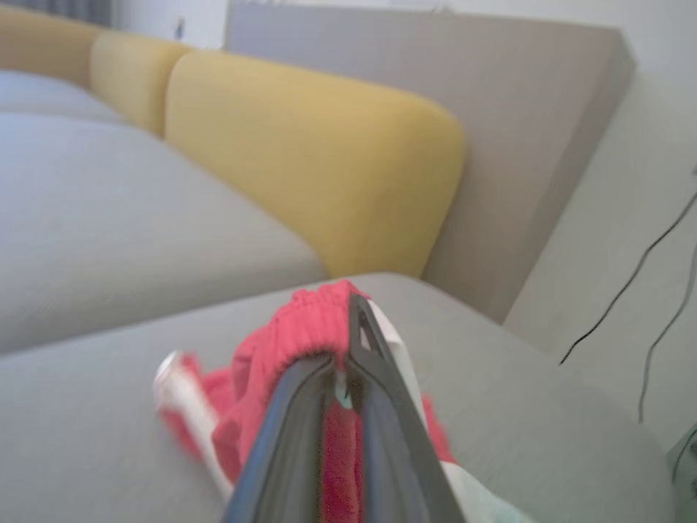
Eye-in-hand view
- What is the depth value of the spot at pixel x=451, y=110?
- about 89.7cm
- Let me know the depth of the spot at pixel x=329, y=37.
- about 116.6cm
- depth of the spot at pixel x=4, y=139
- about 81.1cm
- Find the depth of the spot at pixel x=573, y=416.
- about 41.7cm
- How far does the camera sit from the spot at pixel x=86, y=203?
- about 60.3cm
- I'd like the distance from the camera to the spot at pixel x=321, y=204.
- about 79.7cm
